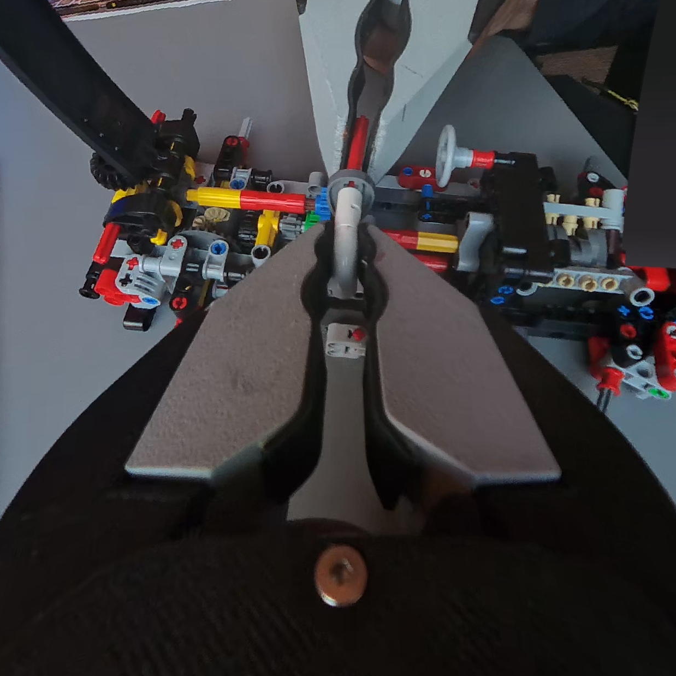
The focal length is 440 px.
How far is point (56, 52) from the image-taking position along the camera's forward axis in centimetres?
10.8

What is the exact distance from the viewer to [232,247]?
0.165 metres

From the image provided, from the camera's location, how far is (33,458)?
16.6cm

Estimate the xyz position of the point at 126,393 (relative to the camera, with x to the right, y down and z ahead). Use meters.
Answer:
(-0.037, 0.009, 0.080)

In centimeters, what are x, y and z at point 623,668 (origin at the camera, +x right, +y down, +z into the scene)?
(2.8, 3.2, 4.9)

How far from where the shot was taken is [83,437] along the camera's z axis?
0.073 meters

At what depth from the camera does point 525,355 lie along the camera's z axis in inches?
3.34

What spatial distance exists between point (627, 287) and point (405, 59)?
0.110 m

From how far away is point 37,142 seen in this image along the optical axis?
0.217 m

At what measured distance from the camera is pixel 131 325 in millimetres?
177

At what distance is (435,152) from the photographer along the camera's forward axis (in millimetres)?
223

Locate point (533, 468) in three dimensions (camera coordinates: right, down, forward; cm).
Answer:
(2.9, 1.8, 6.8)

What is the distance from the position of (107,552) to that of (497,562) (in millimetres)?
48

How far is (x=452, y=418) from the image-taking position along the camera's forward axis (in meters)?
0.075

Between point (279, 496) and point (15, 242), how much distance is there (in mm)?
192
